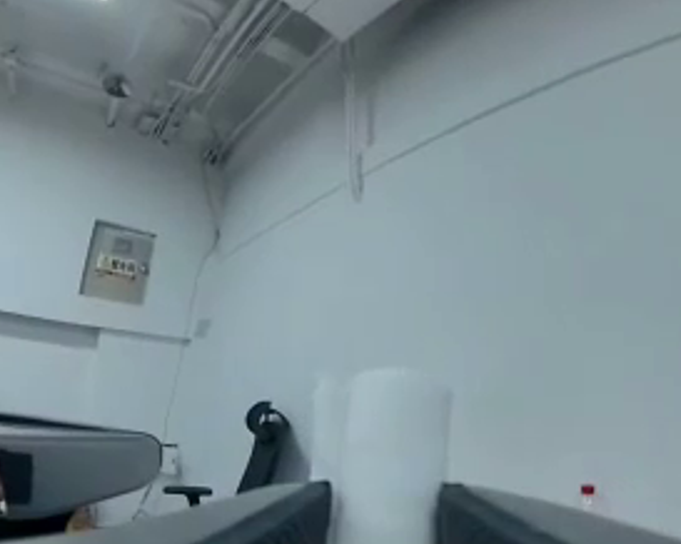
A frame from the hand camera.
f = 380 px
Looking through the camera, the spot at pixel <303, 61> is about 234.5 cm away.
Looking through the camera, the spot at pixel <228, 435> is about 205.3 cm away.
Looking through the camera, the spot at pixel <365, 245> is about 155.5 cm away.
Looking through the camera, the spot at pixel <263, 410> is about 165.5 cm away.
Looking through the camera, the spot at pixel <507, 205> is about 108.1 cm away.
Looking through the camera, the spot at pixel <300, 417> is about 159.1 cm away.
